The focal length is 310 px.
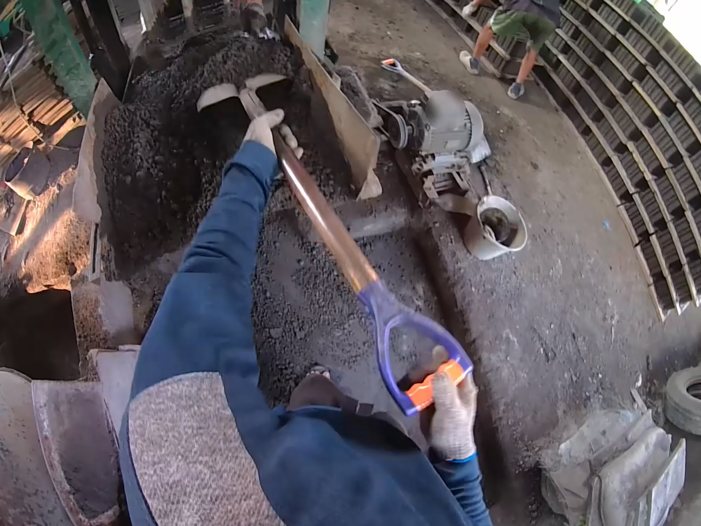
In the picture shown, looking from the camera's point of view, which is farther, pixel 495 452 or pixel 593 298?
pixel 593 298

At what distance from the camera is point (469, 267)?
4.196 ft

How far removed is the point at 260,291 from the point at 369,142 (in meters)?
0.986

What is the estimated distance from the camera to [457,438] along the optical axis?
34.0 cm

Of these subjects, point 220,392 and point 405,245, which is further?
point 405,245

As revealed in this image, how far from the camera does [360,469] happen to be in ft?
0.709

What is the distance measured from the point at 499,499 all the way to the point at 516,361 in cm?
70.3

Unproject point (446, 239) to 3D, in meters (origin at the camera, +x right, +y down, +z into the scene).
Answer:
(0.416, -0.104, 1.309)

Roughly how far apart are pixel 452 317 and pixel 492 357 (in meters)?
0.250

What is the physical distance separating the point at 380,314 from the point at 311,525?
291 millimetres

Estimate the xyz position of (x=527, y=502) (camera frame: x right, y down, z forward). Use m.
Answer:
(0.789, 1.103, 0.931)

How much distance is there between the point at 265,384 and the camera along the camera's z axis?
119.4 cm

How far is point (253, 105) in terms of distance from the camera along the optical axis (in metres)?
0.566

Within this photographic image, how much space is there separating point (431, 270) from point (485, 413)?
0.706 metres

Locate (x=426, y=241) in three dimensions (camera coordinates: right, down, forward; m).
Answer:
(0.345, -0.097, 1.382)

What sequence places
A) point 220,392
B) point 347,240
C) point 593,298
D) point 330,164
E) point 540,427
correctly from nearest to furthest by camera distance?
point 220,392, point 347,240, point 330,164, point 540,427, point 593,298

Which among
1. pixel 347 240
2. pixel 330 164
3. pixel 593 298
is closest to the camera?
pixel 347 240

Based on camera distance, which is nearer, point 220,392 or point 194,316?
point 220,392

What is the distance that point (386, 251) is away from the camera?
148.7 centimetres

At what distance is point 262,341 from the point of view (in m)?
1.270

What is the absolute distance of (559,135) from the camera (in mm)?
1685

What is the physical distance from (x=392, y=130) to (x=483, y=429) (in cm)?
132.6

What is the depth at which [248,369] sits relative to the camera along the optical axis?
0.240 meters
